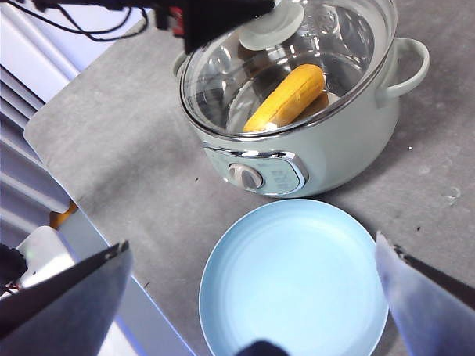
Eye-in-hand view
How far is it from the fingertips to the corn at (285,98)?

Approx. 12.4 inches

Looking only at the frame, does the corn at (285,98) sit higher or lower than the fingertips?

Higher

